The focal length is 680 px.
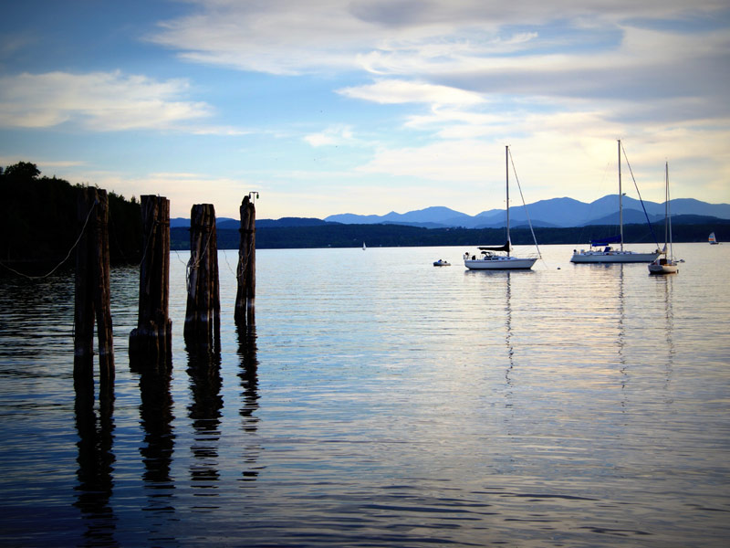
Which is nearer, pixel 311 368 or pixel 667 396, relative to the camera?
pixel 667 396

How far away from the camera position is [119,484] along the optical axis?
10.2 m

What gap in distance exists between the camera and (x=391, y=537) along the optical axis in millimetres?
8156

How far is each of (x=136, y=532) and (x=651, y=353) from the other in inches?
744

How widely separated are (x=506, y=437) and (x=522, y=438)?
11.0 inches

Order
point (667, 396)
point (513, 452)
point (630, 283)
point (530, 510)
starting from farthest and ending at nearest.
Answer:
point (630, 283), point (667, 396), point (513, 452), point (530, 510)

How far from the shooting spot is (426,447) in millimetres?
11922

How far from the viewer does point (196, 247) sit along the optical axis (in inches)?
901

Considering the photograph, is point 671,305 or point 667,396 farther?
point 671,305

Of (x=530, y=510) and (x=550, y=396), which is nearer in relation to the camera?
(x=530, y=510)

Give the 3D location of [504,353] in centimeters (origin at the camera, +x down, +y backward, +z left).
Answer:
(270, -2297, -470)

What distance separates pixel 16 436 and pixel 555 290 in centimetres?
4864

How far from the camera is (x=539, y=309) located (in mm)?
40219

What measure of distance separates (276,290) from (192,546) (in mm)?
52149

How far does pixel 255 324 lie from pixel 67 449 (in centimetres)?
1958

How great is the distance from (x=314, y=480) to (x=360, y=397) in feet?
19.9

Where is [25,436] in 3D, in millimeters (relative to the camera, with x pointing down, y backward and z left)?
(3094, -13000, 6494)

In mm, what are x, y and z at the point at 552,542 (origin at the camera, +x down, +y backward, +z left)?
(3167, -8047, -2218)

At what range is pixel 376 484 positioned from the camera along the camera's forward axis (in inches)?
394

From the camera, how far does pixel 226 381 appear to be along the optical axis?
18.6 m

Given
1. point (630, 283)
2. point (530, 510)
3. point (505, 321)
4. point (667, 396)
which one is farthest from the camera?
point (630, 283)

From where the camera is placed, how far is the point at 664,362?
826 inches

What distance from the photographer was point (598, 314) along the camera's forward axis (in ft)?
119
